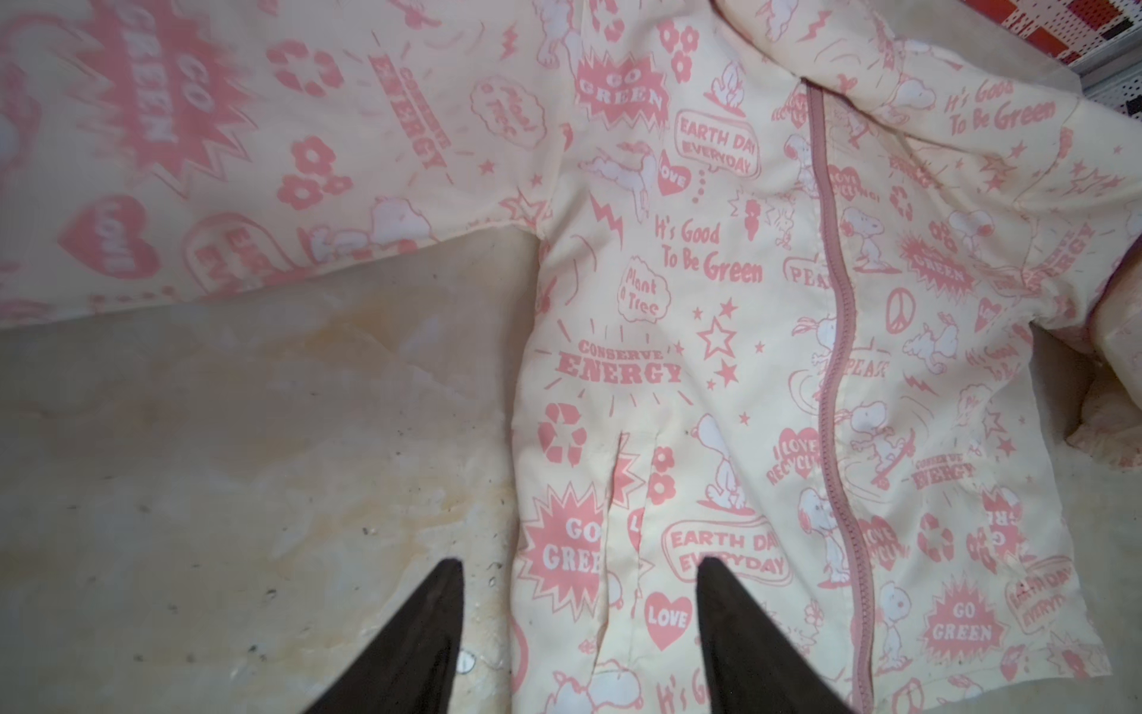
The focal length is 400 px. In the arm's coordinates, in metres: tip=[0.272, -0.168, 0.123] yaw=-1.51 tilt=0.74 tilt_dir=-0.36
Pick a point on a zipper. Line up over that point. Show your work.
Zipper: pixel (834, 256)
Going straight down, the gripper lands at: (498, 507)
Offset right in the image ~ 0.229 m
Offset up in the image ~ 0.148 m
Image right, in the arm's axes = (cos(yaw), sin(yaw)) = (cos(-1.51), sin(-1.51)) = (0.061, -0.998)
Image up, in the arm's axes = (-sin(yaw), cos(yaw)) = (0.998, 0.061)
Move = offset right * image right + offset up * image up = 0.229 * (0.061, -0.998) + 0.148 * (0.998, 0.061) = (0.162, -0.220) m
New position = tip + move = (0.272, -0.168) + (0.162, -0.220) = (0.434, -0.388) m
Distance to move = sqrt(0.162**2 + (-0.220)**2) = 0.273 m
Lined up to begin with (within 0.02 m)? 0.273 >= 0.02, so no
